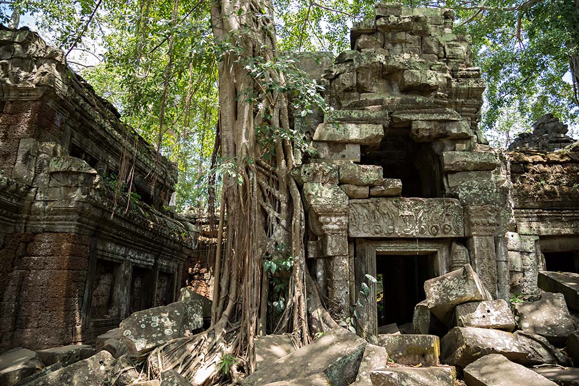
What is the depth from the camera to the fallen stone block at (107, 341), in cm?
535.9
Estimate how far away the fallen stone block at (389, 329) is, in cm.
527.0
